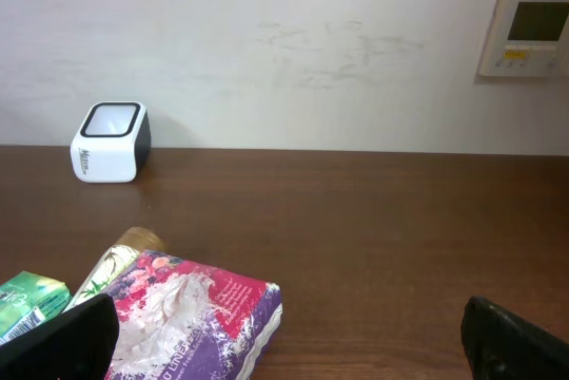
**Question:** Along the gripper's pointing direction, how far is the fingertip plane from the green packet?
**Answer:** Approx. 13.6 cm.

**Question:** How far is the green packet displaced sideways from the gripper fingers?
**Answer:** Something like 20.7 cm to the left.

